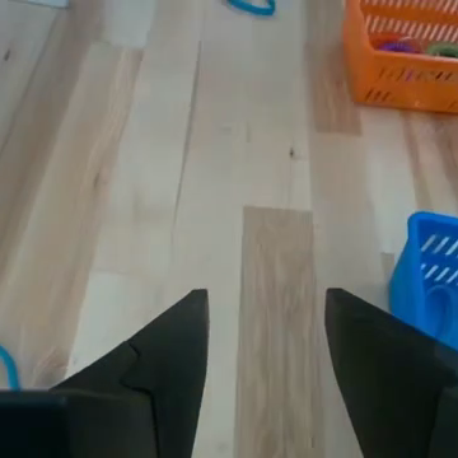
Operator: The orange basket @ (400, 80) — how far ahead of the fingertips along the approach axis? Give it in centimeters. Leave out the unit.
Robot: 22.7
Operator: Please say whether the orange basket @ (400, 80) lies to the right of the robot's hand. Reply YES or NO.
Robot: YES
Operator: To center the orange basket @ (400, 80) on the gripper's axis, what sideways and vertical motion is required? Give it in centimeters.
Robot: 11.2 right, 5.8 up
